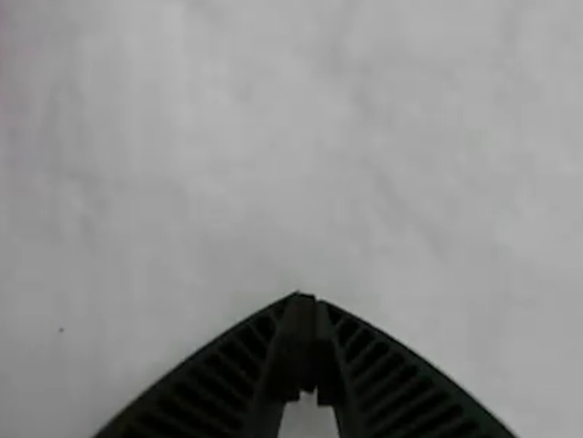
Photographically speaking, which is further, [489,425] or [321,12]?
[321,12]

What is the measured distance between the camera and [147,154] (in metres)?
0.14

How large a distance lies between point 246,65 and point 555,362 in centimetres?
9.2

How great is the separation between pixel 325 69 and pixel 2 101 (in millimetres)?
68

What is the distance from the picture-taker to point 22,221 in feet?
0.48

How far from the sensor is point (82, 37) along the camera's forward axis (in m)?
0.14

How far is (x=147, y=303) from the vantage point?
148 millimetres

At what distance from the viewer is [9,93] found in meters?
0.14

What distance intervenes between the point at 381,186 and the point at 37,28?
0.08 m

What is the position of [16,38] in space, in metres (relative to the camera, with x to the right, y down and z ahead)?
(-0.056, -0.037, 0.142)

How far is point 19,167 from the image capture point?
0.15 m

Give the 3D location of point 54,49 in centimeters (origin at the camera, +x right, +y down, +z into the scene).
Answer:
(-4.8, -3.5, 14.2)

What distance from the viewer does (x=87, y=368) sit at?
0.15 meters

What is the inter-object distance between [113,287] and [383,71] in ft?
0.24

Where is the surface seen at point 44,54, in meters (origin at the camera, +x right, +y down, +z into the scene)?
(-0.051, -0.034, 0.142)

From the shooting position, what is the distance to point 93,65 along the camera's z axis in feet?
0.46

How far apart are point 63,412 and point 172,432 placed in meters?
0.06

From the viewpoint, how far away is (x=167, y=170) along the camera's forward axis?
144 millimetres

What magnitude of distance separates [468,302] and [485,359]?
0.043 ft

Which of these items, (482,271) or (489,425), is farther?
(482,271)

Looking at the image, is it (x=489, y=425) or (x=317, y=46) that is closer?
(x=489, y=425)
